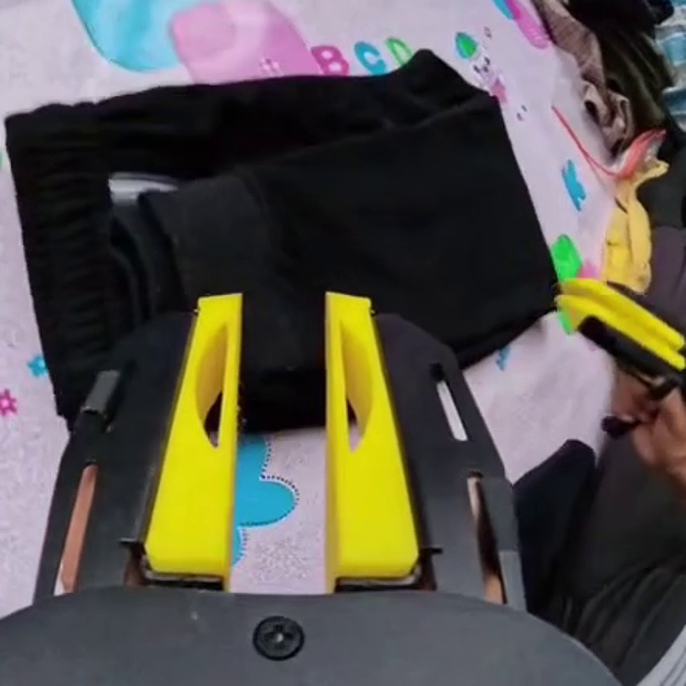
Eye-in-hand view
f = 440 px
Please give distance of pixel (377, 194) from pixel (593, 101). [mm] 876
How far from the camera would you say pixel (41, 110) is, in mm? 221
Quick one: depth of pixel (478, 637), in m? 0.053
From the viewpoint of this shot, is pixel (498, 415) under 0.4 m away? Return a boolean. false
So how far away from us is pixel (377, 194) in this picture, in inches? 17.7
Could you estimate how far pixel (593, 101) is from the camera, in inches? 35.8
